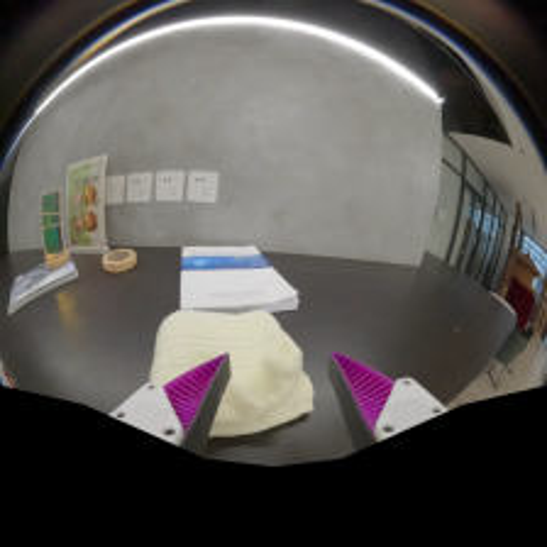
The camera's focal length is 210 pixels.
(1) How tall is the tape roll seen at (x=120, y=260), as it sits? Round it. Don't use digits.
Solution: One inch.
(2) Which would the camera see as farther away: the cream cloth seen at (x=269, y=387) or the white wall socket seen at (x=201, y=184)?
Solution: The white wall socket.
